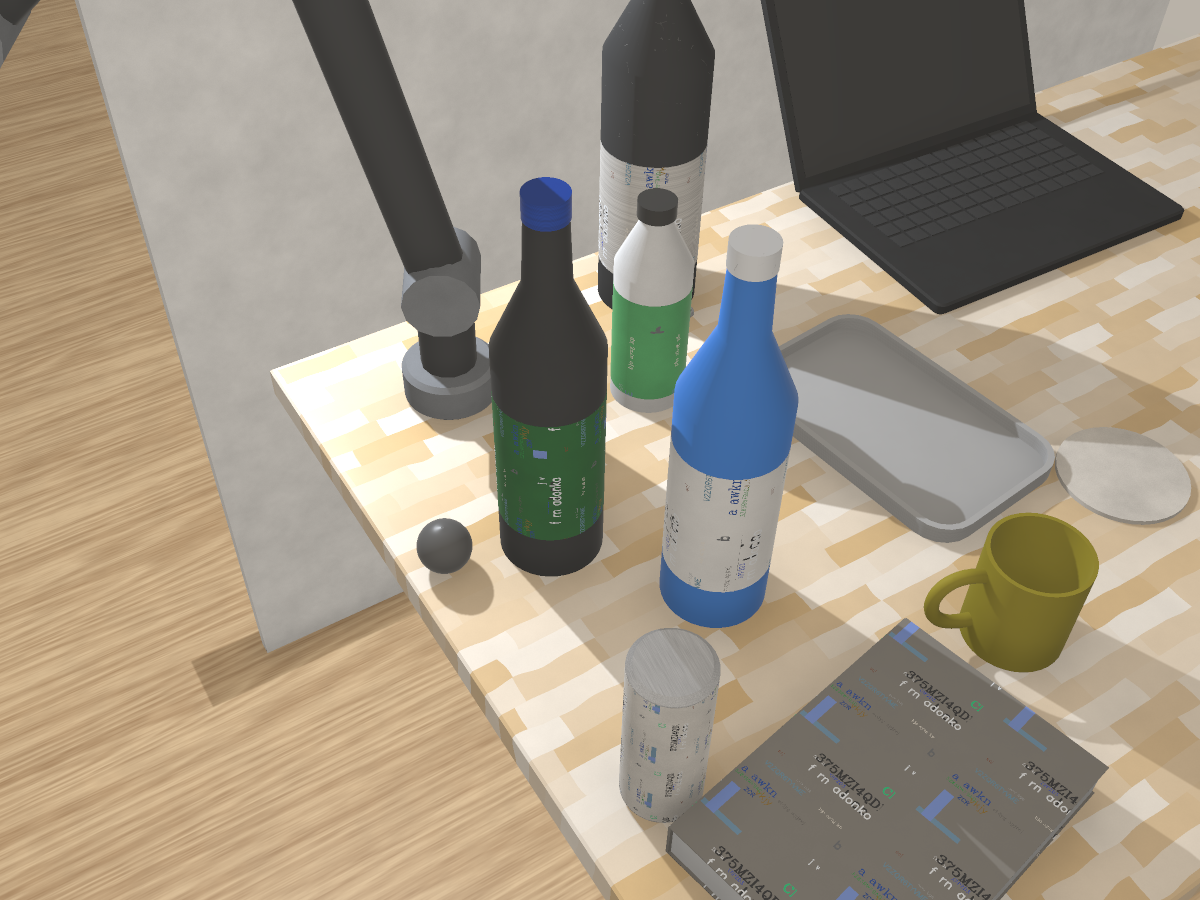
### Need depth of the mug at 1012,609 from the camera. Answer in cm. Round it. Spell it out.
Eighty-two centimetres

### Need depth of the spot at pixel 601,467 from the camera. Answer in cm. Round it. Spell it out.
Eighty-six centimetres

### Need depth of the bottle at 651,306 from the camera. Answer in cm. Round it. Spell it out.
Ninety-five centimetres

### Need depth of the ball at 444,546 from the camera. Answer in cm. Round it. Spell it out.
Eighty-eight centimetres

### Need depth of the spot at pixel 715,450 from the camera. Answer in cm. Round it. Spell it out.
Seventy-six centimetres

### Need depth of the spot at pixel 151,655 from the camera. Answer in cm. Round it. Spell it out.
One hundred eighty-three centimetres

### Is the spot at pixel 675,97 nearer the camera than the spot at pixel 986,726 is? Answer yes or no.
No

